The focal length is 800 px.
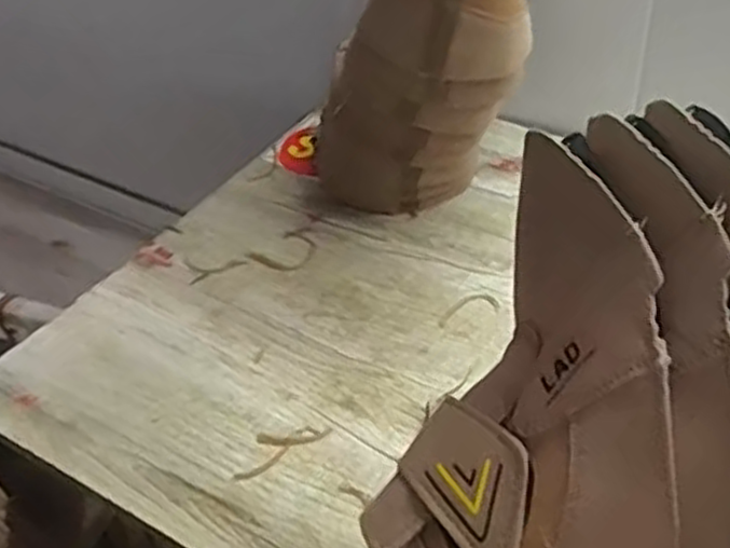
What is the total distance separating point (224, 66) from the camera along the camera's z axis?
207.4cm

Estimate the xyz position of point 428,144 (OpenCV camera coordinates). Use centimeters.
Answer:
(5.9, -12.1, 73.8)

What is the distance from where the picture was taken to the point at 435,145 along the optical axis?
0.740 m

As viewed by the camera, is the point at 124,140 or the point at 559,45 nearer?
the point at 559,45

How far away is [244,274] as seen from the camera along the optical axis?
2.554 ft

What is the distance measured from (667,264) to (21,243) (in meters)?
1.664

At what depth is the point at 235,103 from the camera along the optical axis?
202.3 centimetres

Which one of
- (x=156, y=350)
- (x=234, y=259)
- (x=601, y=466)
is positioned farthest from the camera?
(x=234, y=259)

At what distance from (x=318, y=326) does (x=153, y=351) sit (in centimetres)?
14.1

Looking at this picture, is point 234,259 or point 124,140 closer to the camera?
point 234,259

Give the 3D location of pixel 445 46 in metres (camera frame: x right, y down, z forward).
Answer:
(0.065, -0.184, 0.639)

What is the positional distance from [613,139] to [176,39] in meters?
1.904

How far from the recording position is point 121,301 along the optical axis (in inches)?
29.75

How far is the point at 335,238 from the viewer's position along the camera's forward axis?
2.650 ft

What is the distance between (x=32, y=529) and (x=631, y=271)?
550 millimetres

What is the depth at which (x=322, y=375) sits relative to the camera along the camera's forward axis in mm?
677

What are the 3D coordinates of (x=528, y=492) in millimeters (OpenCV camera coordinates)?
(63, 84, 311)

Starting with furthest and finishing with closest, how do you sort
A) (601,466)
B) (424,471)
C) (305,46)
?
1. (305,46)
2. (424,471)
3. (601,466)

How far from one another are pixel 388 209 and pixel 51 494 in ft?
1.292

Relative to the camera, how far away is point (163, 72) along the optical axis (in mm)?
2087

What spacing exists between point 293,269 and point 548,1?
0.396 metres

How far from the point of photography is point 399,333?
706mm

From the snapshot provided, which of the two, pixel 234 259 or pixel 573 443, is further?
pixel 234 259
